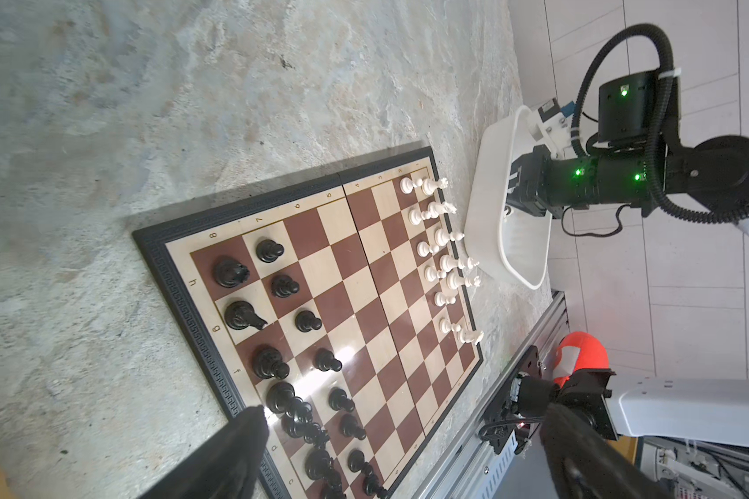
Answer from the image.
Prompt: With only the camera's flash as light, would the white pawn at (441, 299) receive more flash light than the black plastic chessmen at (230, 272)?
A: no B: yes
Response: A

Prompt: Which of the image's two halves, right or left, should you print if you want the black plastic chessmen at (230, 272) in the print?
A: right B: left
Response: B

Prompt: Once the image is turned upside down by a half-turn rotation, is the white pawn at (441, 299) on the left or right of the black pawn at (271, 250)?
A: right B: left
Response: B

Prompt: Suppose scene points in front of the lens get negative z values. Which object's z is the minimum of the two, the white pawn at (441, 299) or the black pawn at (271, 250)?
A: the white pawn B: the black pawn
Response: A

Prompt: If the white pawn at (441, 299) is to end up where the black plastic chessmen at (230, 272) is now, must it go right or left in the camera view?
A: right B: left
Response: B

